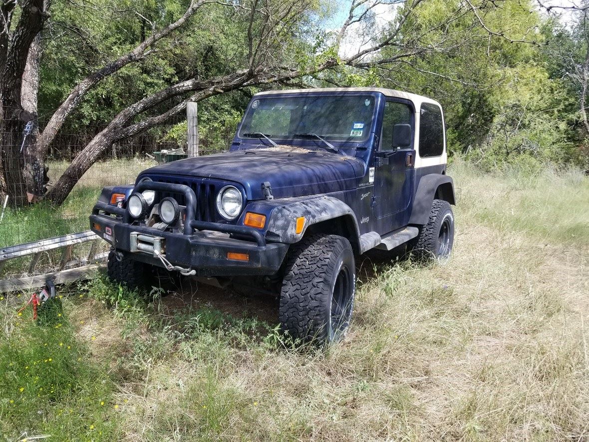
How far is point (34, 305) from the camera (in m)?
3.201
